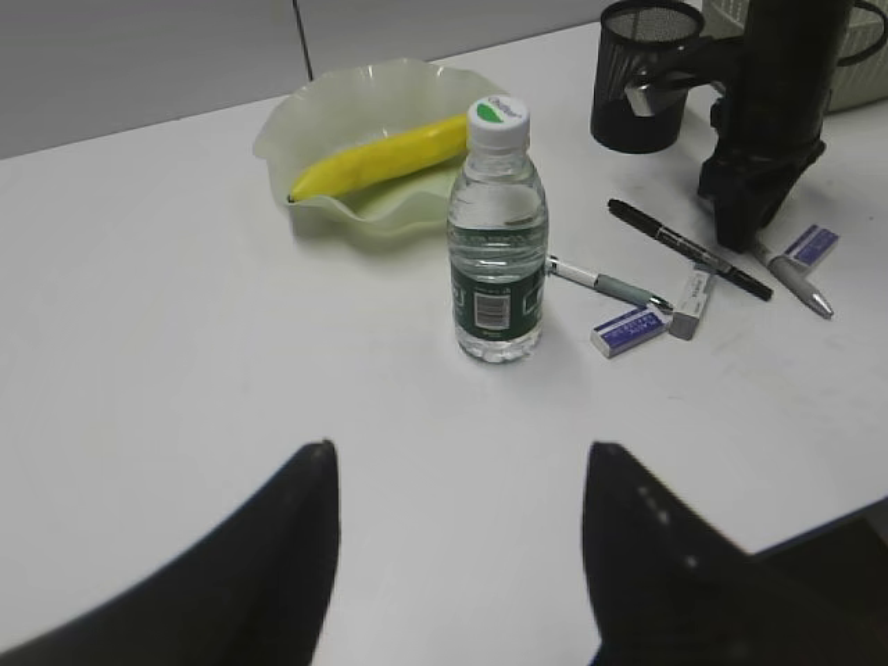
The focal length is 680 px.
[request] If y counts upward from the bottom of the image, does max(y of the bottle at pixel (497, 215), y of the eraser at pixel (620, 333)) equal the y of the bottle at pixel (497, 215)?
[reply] Yes
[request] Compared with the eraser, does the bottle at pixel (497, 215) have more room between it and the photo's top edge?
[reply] No
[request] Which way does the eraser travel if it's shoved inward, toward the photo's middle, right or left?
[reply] Left
